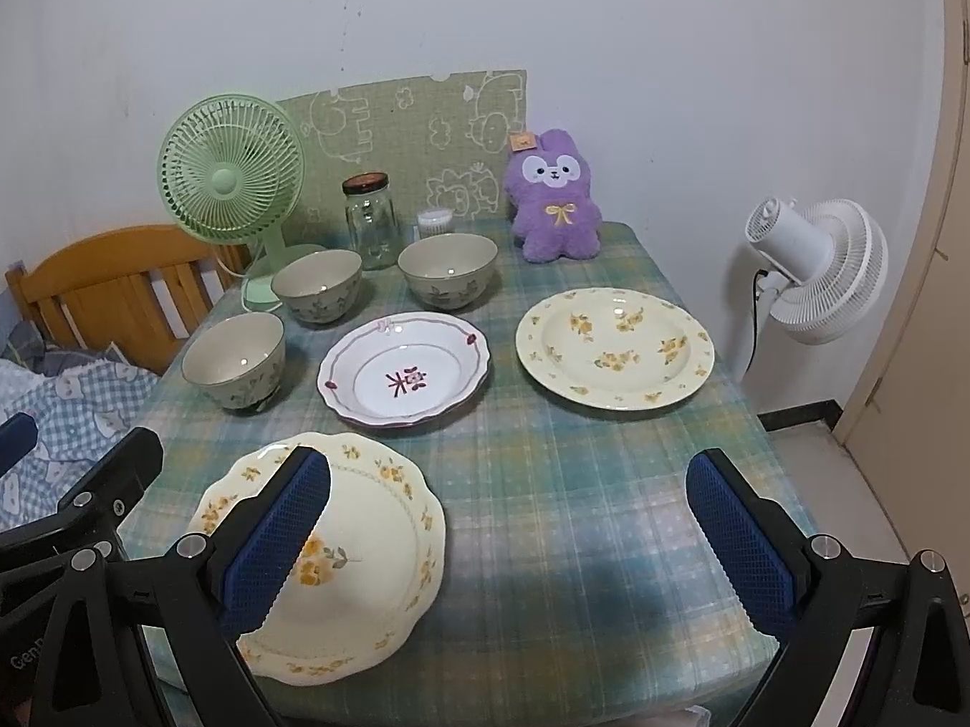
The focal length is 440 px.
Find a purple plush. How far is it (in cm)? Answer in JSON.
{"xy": [547, 180], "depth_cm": 63.7}
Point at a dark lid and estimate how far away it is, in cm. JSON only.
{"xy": [360, 183], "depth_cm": 59.8}
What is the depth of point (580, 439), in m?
0.379
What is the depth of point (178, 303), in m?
0.786
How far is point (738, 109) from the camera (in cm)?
67.0
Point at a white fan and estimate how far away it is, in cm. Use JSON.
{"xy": [826, 251], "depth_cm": 62.0}
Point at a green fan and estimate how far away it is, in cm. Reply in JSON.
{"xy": [229, 170], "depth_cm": 45.2}
